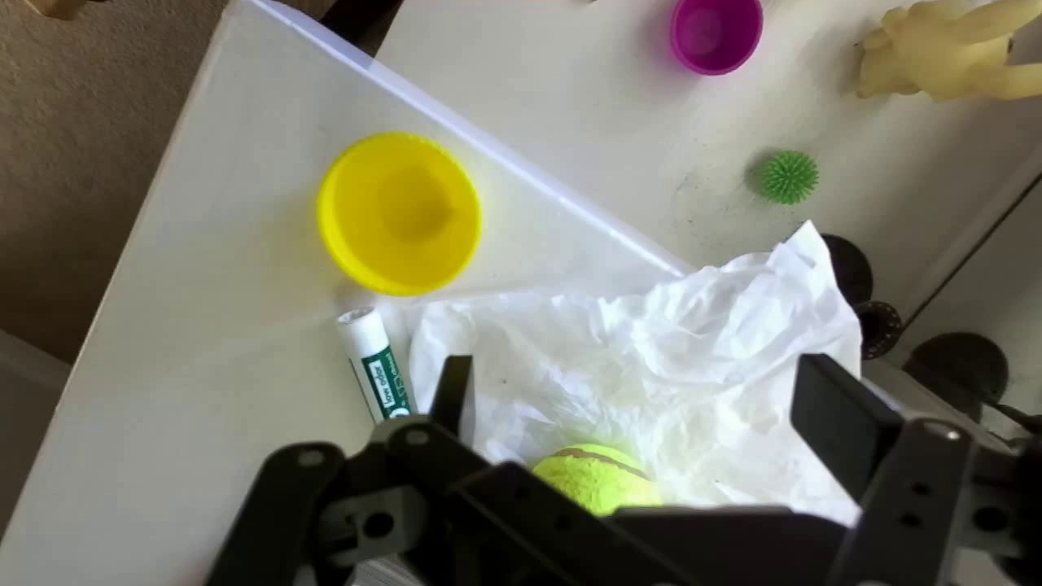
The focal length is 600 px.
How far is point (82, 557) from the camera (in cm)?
30.7
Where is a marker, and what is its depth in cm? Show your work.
Location: (376, 367)
Edge pixels: (354, 371), (394, 357)
Apparent size = √((394 - 354)² + (371 - 357)²) = 42 px
True size ≈ 1.8 cm
Distance = focal length × true size / apparent size = 600 × 1.8 / 42 = 25.7 cm
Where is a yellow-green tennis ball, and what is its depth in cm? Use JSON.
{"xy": [598, 480], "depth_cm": 24.6}
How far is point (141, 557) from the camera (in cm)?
30.8
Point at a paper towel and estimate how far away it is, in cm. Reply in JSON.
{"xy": [692, 334], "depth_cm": 26.4}
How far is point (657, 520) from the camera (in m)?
0.094
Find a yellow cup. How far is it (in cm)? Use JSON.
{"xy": [399, 213], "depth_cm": 24.5}
